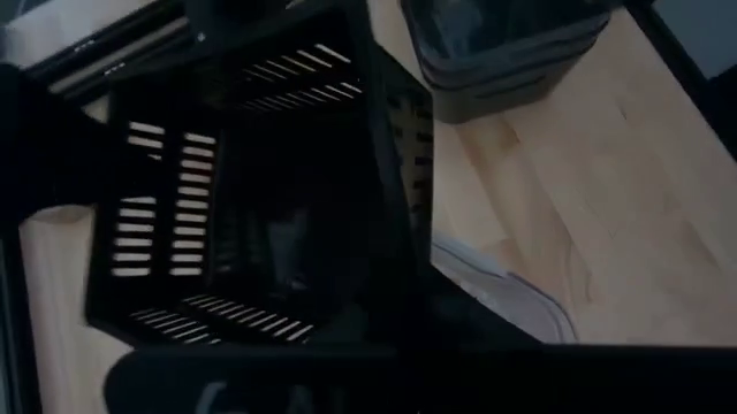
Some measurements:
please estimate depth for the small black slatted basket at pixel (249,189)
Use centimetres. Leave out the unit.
21.1

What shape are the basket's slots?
Long, thin rectangles

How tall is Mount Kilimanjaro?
Mount Kilimanjaro is about 5,895 metres tall.

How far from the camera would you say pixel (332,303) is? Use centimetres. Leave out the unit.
18.7

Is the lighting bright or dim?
Dim

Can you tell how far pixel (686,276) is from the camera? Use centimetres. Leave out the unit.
30.9

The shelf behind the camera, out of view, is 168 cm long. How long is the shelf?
The shelf is 168 cm long.

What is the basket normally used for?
It is normally used for holding and storing small items.

